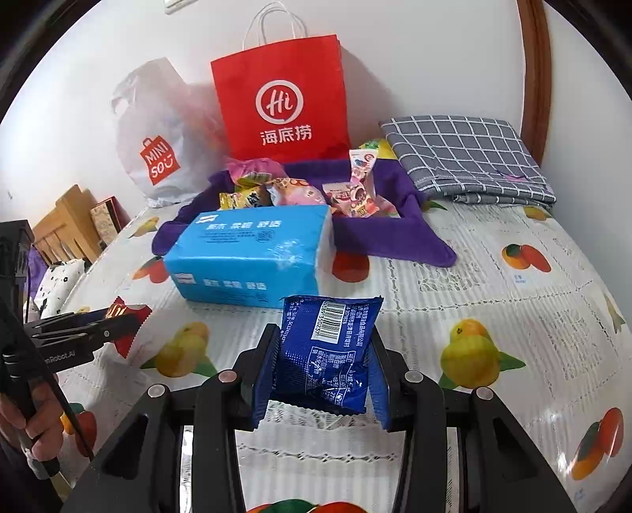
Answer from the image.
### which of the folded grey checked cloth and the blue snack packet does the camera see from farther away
The folded grey checked cloth.

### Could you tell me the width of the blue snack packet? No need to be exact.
4 cm.

